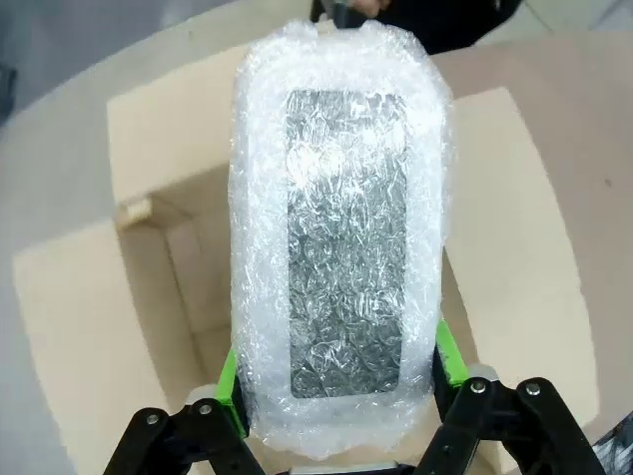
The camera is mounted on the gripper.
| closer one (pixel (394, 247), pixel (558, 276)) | pixel (394, 247) |
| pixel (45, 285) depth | 10 inches |
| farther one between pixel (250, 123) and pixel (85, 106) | pixel (85, 106) |
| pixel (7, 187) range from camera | 51 inches |
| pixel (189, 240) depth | 15 inches |
